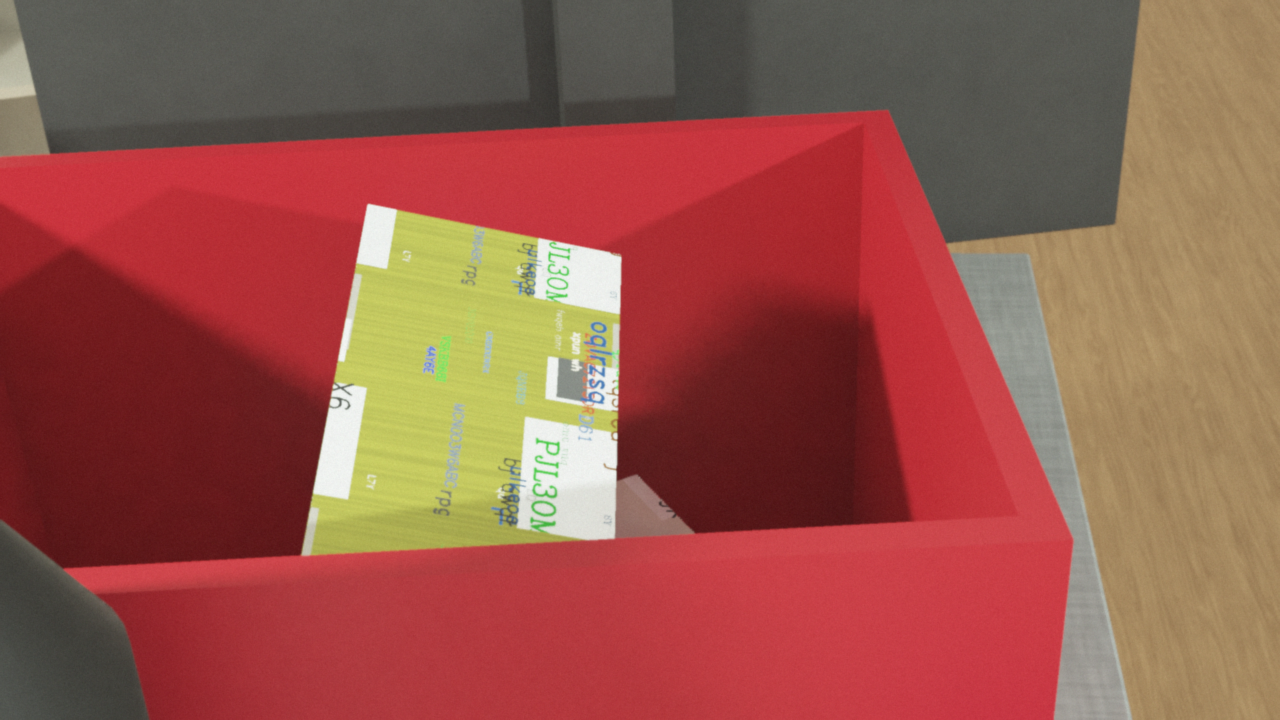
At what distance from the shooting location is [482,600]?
44.8 centimetres

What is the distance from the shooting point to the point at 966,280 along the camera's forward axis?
1.035 meters

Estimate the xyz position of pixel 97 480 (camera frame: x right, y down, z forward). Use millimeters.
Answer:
(-247, 55, 769)

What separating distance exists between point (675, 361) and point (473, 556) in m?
0.309

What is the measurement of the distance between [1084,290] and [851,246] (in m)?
2.036

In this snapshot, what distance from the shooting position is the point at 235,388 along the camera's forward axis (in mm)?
747

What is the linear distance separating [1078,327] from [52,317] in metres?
2.055

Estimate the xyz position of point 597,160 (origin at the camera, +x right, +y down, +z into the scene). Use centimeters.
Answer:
(-1.8, -8.3, 69.8)

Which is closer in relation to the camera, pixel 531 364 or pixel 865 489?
pixel 531 364

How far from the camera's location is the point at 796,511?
0.792 m

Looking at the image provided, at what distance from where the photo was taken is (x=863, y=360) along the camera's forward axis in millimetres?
732

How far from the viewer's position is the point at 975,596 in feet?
1.488

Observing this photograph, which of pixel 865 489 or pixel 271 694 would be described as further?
pixel 865 489

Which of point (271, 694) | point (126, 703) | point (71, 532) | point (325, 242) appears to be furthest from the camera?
point (71, 532)

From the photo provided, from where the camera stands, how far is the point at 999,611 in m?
0.457

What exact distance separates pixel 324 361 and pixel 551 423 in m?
0.221

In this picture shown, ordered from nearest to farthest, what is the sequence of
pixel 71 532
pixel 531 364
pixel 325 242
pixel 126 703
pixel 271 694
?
pixel 126 703 < pixel 271 694 < pixel 531 364 < pixel 325 242 < pixel 71 532

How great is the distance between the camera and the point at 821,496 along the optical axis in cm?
78.8

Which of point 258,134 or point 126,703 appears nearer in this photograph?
point 126,703

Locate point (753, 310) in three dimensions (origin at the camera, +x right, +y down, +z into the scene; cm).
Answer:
(5.0, -2.2, 73.6)

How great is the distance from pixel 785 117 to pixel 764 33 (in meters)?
0.158

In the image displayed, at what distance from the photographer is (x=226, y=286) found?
28.38 inches

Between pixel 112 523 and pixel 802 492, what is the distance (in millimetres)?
321
